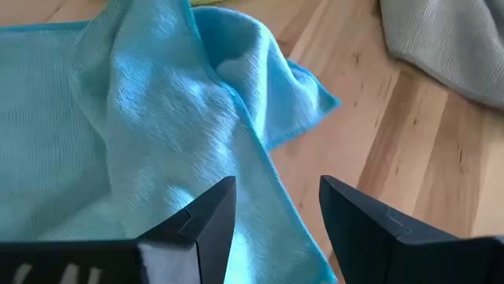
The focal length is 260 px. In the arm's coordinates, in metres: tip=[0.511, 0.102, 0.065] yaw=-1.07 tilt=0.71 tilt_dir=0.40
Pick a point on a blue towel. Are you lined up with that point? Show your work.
Blue towel: pixel (154, 93)
Going straight down, the gripper lands at: (262, 203)
Offset right in the picture: about -0.067 m
Offset up in the picture: about 0.056 m
Picture right, in the arm's axes = (cos(yaw), sin(yaw)) = (cos(-1.07), sin(-1.07)) = (0.480, -0.877)
Picture up, in the arm's axes = (-sin(yaw), cos(yaw)) = (0.877, 0.480)
Move = offset right * picture right + offset up * picture up = -0.067 * (0.480, -0.877) + 0.056 * (0.877, 0.480) = (0.017, 0.086) m
Target = tip + move = (0.511, 0.102) + (0.017, 0.086) = (0.528, 0.188) m
Length of the move = sqrt(0.017^2 + 0.086^2) = 0.088 m
Lined up (within 0.02 m)? 0.088 >= 0.02, so no
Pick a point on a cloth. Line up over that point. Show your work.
Cloth: pixel (443, 34)
Going straight down, the gripper lands at: (262, 203)
Offset right in the picture: about 0.150 m
Offset up in the picture: about 0.137 m
Picture right, in the arm's axes = (cos(yaw), sin(yaw)) = (cos(-1.07), sin(-1.07)) = (0.480, -0.877)
Picture up, in the arm's axes = (-sin(yaw), cos(yaw)) = (0.877, 0.480)
Move = offset right * picture right + offset up * picture up = 0.150 * (0.480, -0.877) + 0.137 * (0.877, 0.480) = (0.192, -0.066) m
Target = tip + move = (0.511, 0.102) + (0.192, -0.066) = (0.703, 0.036) m
Length of the move = sqrt(0.192^2 + (-0.066)^2) = 0.203 m
Already lined up (within 0.02 m)? 0.203 >= 0.02, so no
